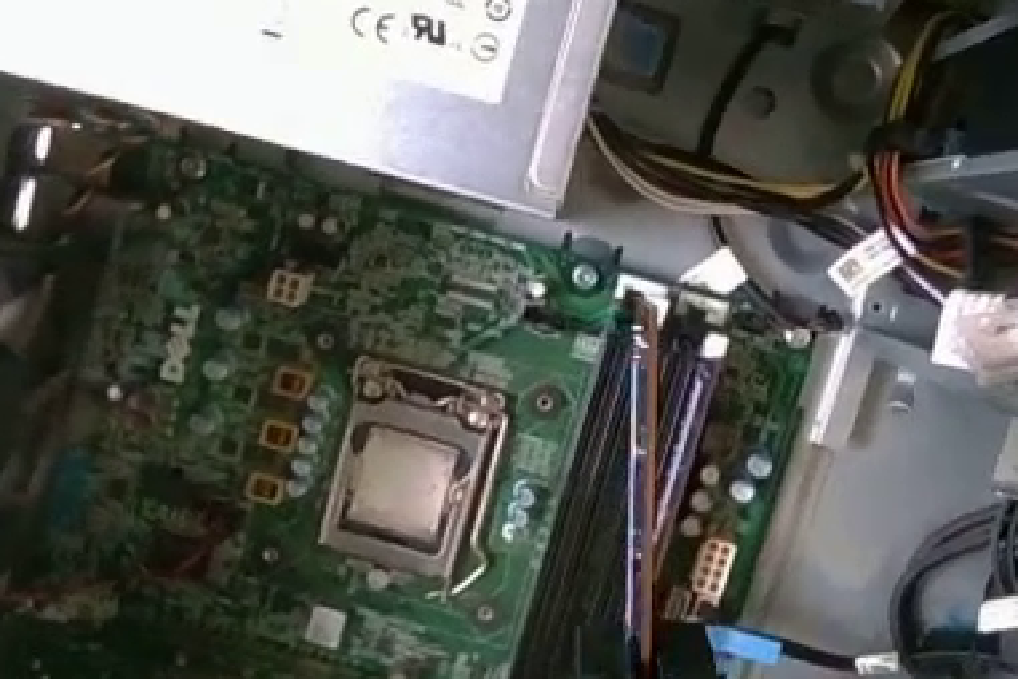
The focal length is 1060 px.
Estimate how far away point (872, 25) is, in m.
0.346
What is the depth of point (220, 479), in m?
0.354
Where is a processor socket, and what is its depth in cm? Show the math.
Pixel: (423, 445)
Edge pixels: (391, 569), (435, 376)
Apparent span = sqrt((435 - 391)^2 + (569 - 376)^2) = 198 px
True span ≈ 6.6 cm
Depth = focal length * true span / apparent span = 1060 * 6.6 / 198 = 35.3 cm
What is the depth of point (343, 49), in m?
0.198
